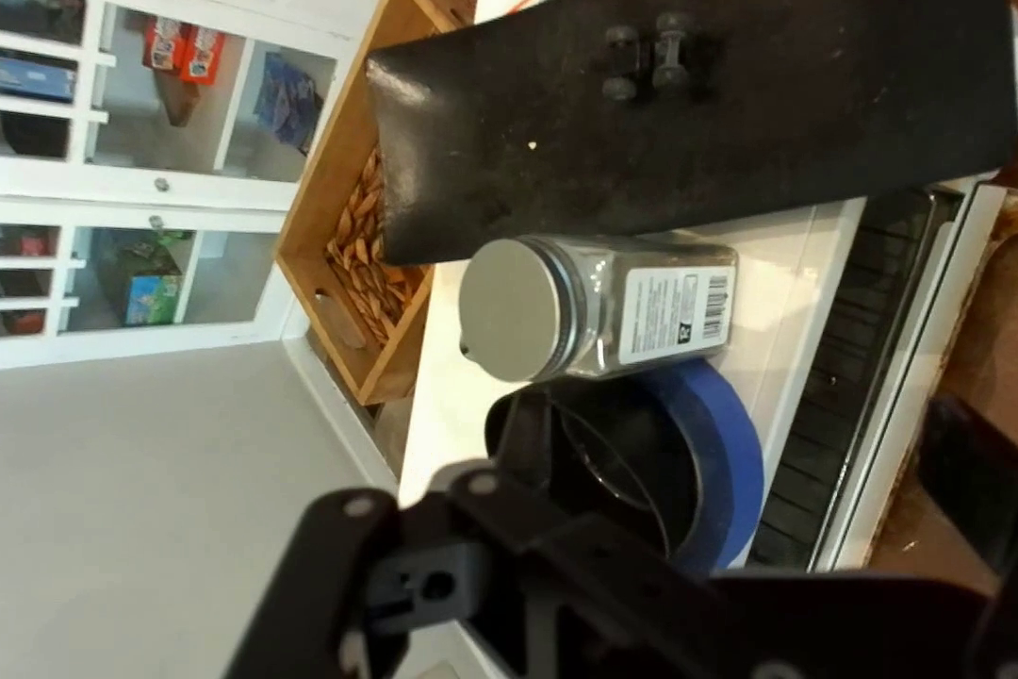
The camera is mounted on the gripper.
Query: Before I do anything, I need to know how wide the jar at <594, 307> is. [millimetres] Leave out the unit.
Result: 44
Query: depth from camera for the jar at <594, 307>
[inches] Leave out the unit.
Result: 8.1
